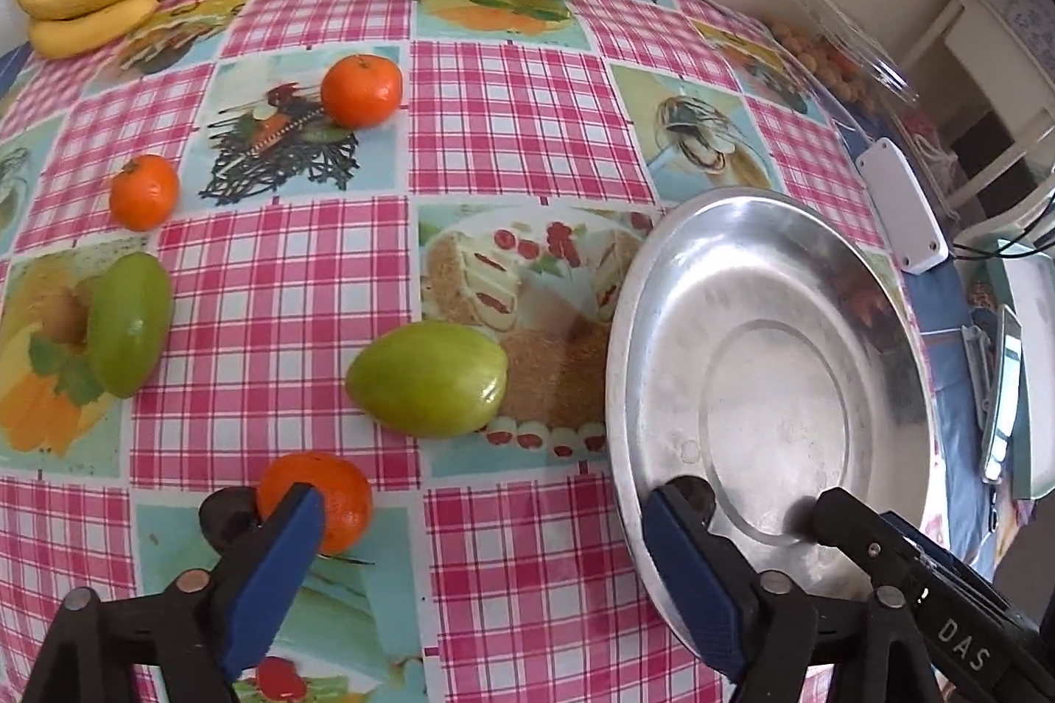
Scanning the photo from its right edge to its left, does the centre come before or after the steel bowl at (x=764, y=370)? Answer in JSON.
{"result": "after"}
Which side of the frame, right or left, holds the steel bowl at (x=764, y=370)? Answer in JSON.
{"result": "right"}
